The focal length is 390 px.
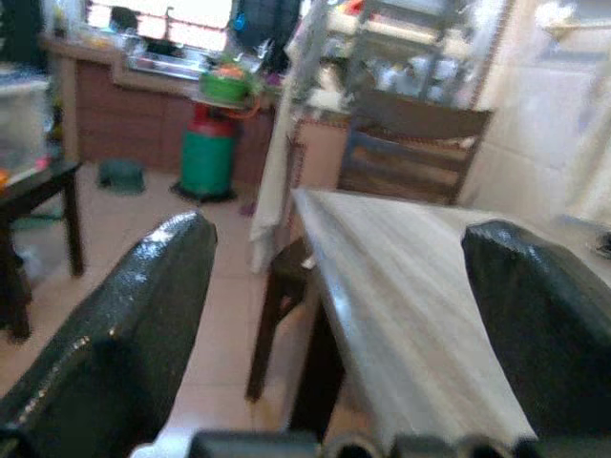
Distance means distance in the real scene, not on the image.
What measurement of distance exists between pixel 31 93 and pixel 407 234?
1127 mm

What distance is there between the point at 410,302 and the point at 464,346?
0.05m

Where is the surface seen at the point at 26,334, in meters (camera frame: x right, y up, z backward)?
(-0.790, -0.306, -1.095)

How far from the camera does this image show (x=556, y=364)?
67 millimetres

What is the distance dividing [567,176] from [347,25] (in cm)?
70.8

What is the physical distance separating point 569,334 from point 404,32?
1267 millimetres

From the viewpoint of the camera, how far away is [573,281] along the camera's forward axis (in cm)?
6.8

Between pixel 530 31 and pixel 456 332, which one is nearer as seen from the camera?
pixel 456 332

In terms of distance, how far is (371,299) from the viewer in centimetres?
28.6

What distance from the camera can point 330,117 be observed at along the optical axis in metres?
1.20

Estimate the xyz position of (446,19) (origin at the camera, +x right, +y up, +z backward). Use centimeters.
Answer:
(41.4, 61.3, -115.4)

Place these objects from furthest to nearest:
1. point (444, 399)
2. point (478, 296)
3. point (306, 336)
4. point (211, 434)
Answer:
point (306, 336) → point (444, 399) → point (478, 296) → point (211, 434)

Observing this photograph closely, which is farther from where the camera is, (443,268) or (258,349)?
(258,349)

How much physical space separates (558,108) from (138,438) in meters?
1.18

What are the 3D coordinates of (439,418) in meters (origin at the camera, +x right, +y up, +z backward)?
(0.067, -0.097, -0.197)

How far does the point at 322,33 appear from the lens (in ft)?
3.59

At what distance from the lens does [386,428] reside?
0.19 metres

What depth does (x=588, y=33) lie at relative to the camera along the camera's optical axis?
3.047 ft

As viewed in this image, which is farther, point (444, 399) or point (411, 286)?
point (411, 286)

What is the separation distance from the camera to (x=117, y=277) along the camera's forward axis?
67mm

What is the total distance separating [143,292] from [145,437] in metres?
0.03

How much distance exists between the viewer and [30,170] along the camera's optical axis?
3.626 ft

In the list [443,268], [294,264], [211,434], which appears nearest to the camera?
[211,434]
